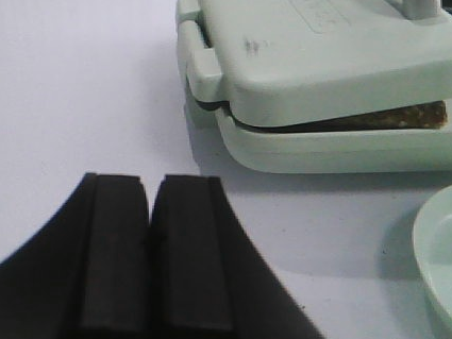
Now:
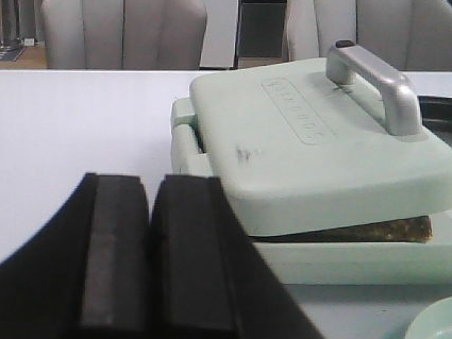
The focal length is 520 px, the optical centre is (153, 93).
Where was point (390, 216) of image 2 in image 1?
[405, 102]
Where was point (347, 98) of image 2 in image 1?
out of view
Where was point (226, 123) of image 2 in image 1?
[233, 17]
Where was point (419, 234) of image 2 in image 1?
[433, 120]
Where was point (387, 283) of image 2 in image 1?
[398, 169]
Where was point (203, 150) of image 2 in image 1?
[209, 44]
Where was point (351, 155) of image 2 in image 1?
[365, 42]
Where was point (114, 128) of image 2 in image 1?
[117, 31]
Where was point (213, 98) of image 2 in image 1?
out of view
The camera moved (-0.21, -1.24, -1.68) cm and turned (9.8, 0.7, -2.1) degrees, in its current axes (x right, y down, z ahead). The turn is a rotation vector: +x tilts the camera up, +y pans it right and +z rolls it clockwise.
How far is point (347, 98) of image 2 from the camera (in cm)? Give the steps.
Same point in image 1: out of view, so can't triangulate
Depth by eye ≈ 45.5 cm
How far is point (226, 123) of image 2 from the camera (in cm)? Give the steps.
Same point in image 1: (233, 17)
Lens distortion: small
With the camera's turn undone = (233, 17) rotated by (-9.8, -0.7, 2.1) degrees = (227, 109)
Disparity in y = 109 − 123 = -14 px
Pixels from centre = 109 − 93 = 16 px
Depth = (focal length × move down − pixels from centre × move ahead) / disparity = (520 × (-1.24) − 16 × (-1.68)) / (-14) = (-644.8 − (-26.88)) / (-14) = -617.92 / (-14) = 44.1 cm
